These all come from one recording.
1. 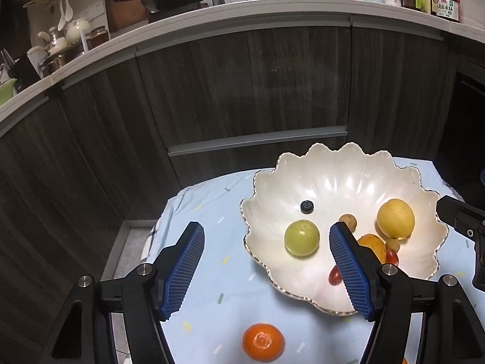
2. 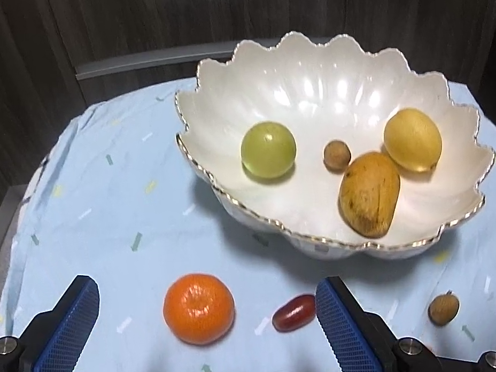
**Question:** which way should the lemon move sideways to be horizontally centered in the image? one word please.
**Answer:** left

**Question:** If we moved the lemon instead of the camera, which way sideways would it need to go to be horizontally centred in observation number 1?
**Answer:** left

